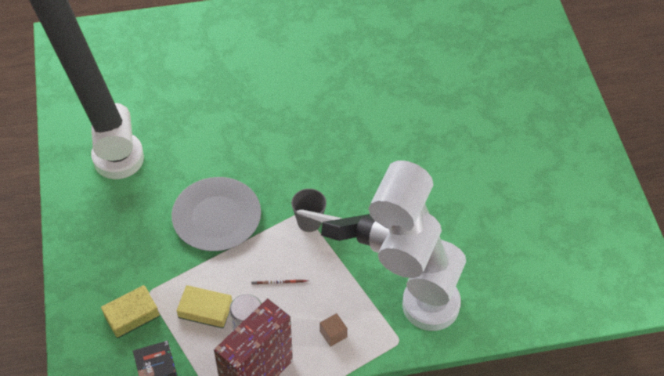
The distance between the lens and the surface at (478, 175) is 2.49 m.
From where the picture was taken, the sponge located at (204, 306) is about 2.25 m away.
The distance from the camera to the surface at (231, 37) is 2.74 m.
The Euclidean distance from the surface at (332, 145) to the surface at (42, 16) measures 0.76 m.
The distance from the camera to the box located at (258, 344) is 2.02 m.
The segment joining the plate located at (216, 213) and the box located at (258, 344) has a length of 0.48 m.
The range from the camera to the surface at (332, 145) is 2.54 m.
